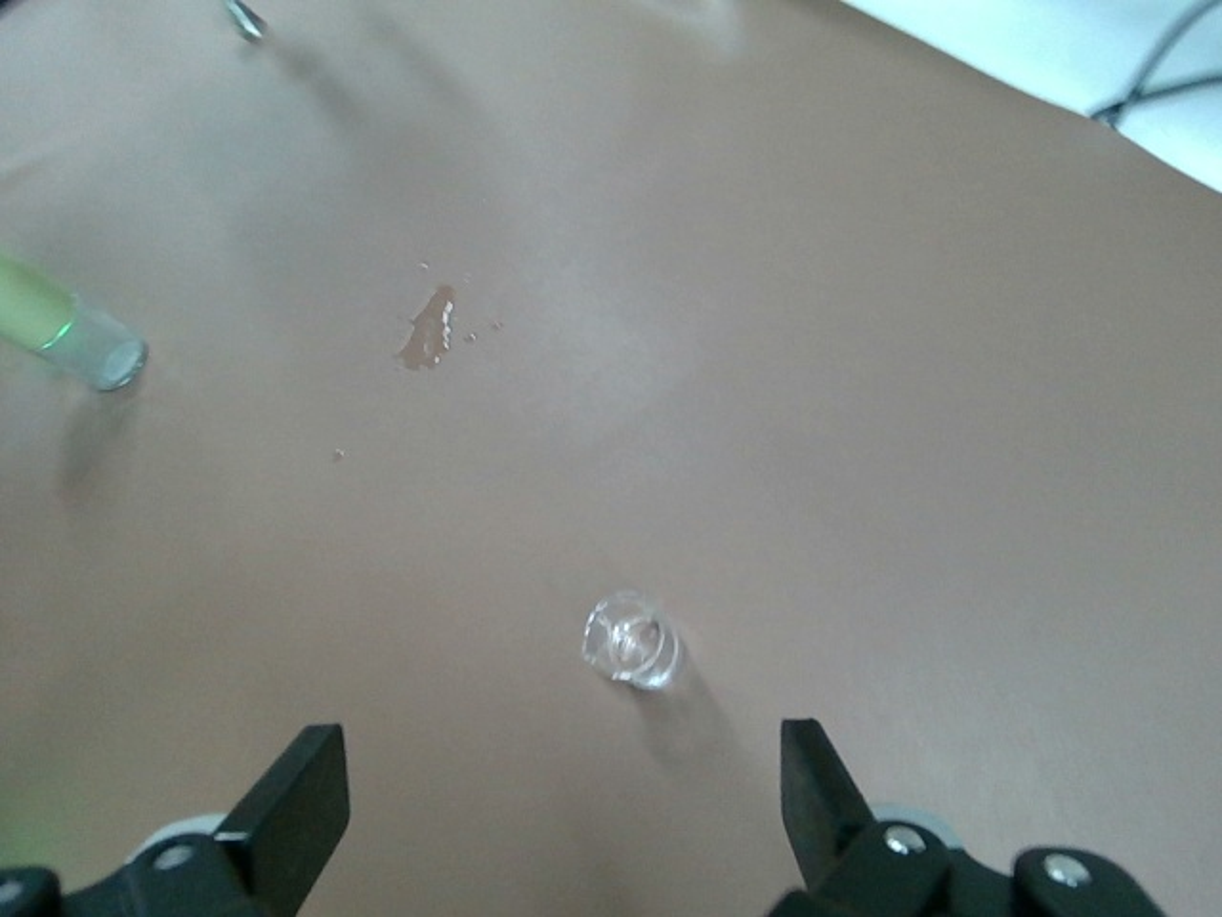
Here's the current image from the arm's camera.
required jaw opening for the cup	7 cm
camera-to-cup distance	48 cm
